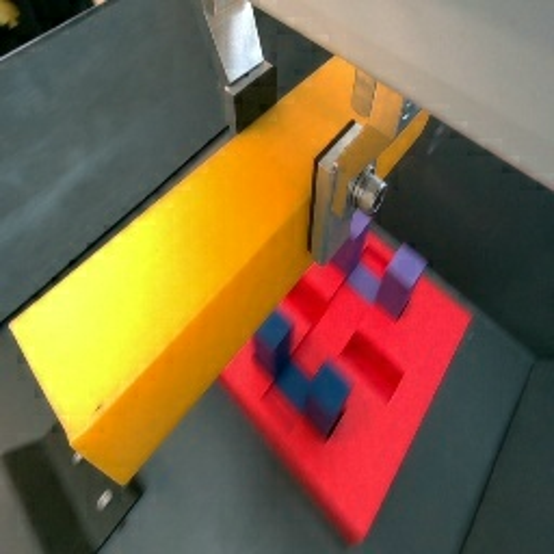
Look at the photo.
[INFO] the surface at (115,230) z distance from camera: 51.9 cm.
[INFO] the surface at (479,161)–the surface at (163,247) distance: 37.6 cm.
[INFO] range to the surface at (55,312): 10.2 cm.
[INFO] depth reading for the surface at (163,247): 11.2 cm.
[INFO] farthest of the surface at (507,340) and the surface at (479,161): The surface at (507,340).
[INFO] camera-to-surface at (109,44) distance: 50.3 cm.
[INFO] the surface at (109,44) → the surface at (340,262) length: 42.3 cm.
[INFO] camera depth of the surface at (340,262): 41.0 cm.
